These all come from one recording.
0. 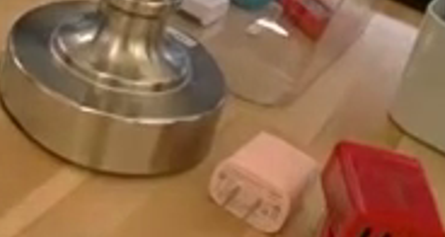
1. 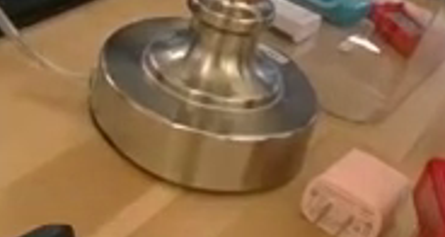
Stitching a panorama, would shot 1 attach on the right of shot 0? no
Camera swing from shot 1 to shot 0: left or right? right
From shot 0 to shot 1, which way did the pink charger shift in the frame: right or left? right
